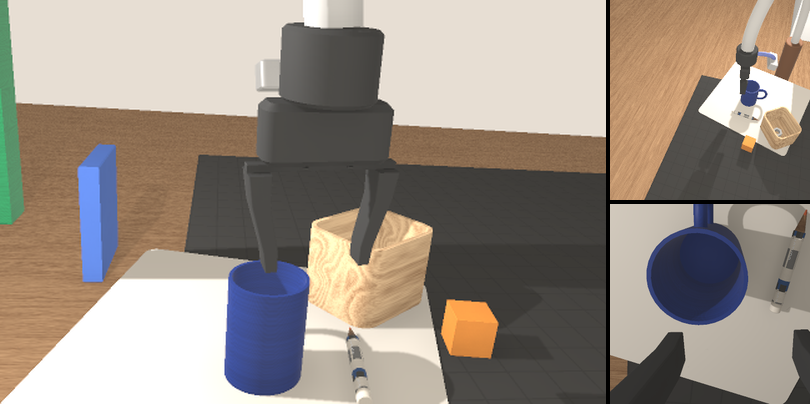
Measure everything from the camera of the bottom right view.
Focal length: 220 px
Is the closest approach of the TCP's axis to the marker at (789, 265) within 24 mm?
No
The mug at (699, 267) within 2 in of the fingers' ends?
No
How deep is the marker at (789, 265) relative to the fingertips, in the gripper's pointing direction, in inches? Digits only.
4.4
